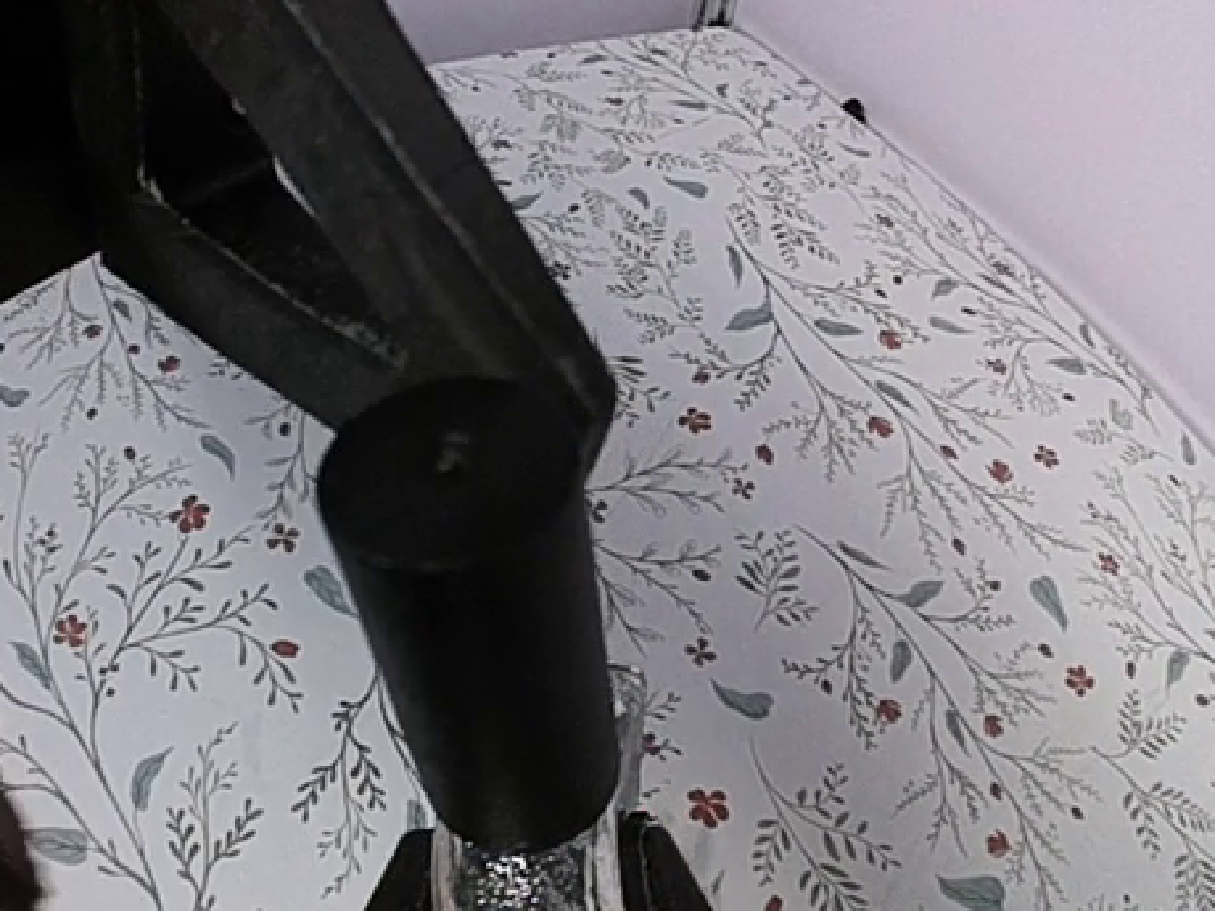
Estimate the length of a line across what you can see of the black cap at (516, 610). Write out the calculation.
Physical span ≈ 1.4 cm
Opposite edges: (369, 630), (599, 599)
Span in the image = √((599 - 369)² + (630 - 599)²) = 232 px
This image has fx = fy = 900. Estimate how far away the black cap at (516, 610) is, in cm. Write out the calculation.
Distance = focal length × physical span / span in the image = 900 × 1.4 / 232 = 5.4 cm
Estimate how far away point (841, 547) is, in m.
0.404
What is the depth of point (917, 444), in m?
0.451
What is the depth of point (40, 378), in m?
0.430
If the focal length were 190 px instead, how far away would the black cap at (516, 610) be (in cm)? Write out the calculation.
Distance = focal length × physical span / span in the image = 190 × 1.4 / 232 = 1.1 cm
